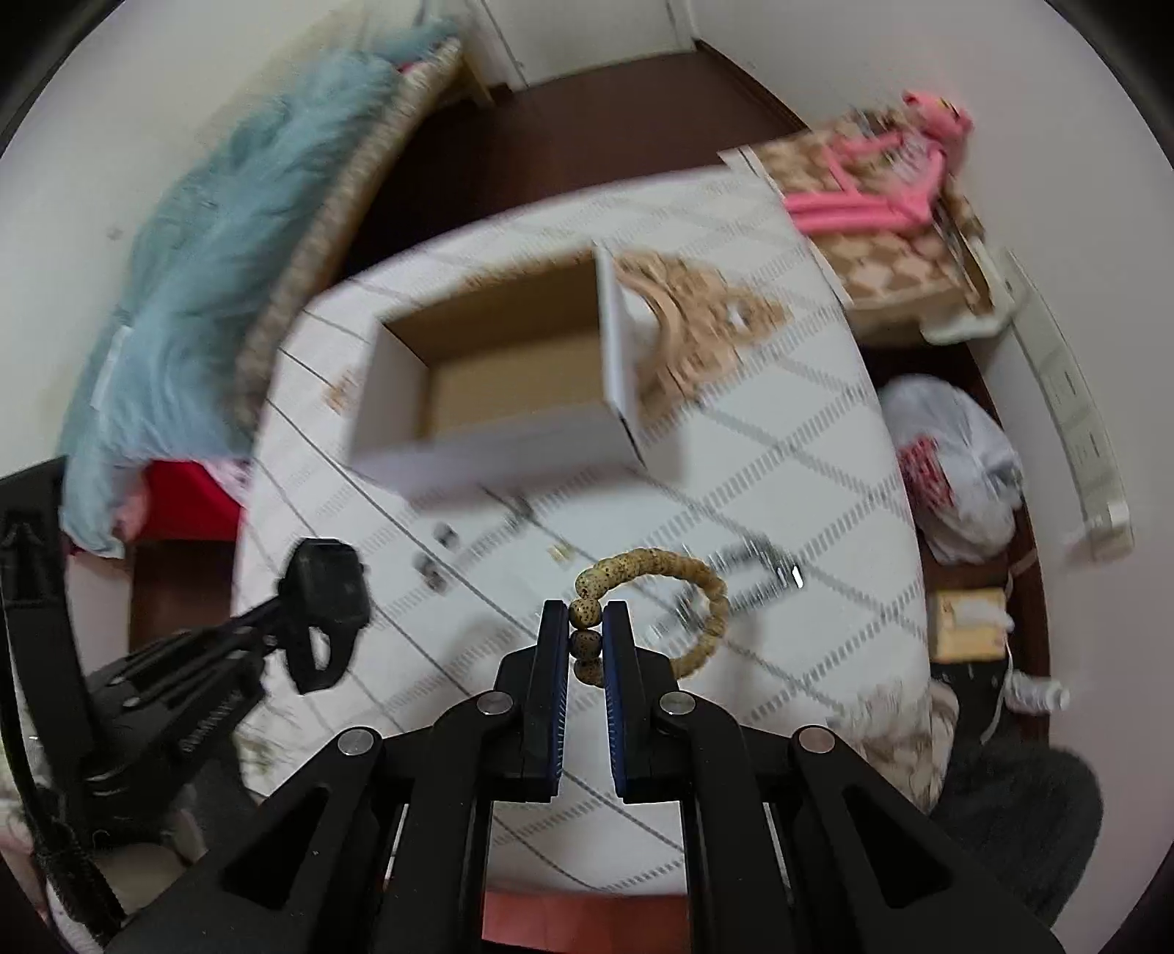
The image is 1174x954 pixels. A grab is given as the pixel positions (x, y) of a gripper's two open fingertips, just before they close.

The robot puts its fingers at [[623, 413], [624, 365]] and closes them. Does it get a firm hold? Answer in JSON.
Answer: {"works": false, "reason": "too_narrow"}

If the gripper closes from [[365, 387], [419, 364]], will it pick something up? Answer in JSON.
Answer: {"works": true}

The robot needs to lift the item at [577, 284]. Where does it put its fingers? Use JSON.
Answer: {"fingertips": [[593, 365], [652, 360]]}

